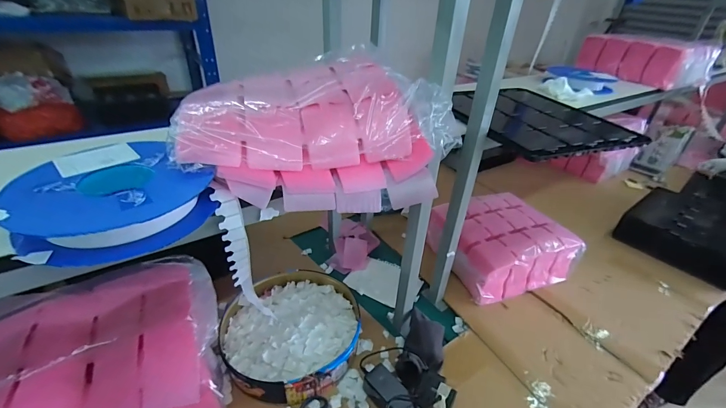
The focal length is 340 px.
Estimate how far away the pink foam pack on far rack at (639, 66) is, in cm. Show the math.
Endpoints: (577, 55), (711, 67)
Actual span ≈ 49.9 cm
Span in the image = √((711 - 577)² + (67 - 55)²) = 135 px
Distance from the camera = focal length × actual span / span in the image = 340 × 49.9 / 135 = 125.7 cm
